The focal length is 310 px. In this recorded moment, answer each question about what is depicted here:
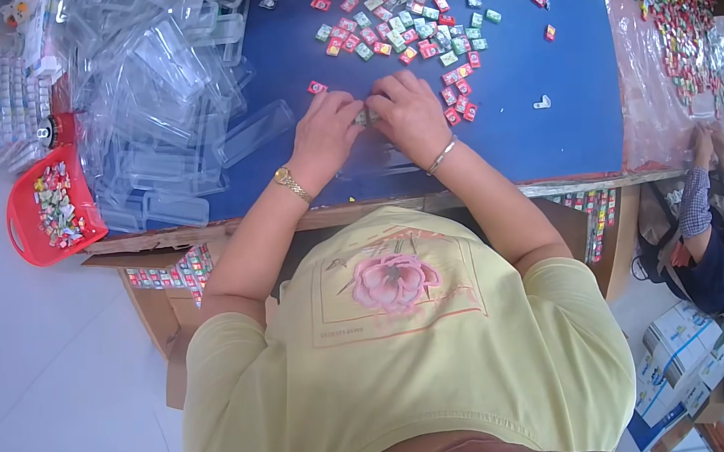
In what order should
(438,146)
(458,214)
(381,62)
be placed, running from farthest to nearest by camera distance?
(458,214), (381,62), (438,146)

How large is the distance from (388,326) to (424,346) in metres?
0.037

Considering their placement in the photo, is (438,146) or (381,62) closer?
(438,146)

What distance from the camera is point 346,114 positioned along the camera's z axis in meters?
0.371

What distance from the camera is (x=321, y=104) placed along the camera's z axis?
0.379 metres

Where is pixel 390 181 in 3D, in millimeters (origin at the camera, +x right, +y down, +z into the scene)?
(43, -68, 466)

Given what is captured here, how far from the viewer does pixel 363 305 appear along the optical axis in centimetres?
25.5

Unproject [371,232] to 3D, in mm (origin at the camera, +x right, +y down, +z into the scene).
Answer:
(11, 8, 380)

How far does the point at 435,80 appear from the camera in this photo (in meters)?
0.413

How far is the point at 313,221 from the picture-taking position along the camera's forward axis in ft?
1.520

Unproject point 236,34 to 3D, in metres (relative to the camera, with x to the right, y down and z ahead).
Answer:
(-0.182, -0.283, 0.363)

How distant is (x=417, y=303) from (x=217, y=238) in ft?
1.213

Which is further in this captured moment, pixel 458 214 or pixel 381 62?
pixel 458 214

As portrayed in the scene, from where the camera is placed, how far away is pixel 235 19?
1.178 feet

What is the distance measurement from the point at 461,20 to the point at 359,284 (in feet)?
1.335

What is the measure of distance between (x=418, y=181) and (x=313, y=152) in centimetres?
17.7

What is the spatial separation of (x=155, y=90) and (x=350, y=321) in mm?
433

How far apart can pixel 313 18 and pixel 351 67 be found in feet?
0.314

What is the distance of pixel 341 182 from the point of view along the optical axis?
46.9 centimetres

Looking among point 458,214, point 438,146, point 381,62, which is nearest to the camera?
point 438,146

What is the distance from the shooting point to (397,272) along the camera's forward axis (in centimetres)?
27.2

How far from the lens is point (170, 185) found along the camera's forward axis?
0.437m

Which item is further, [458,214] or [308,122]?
[458,214]
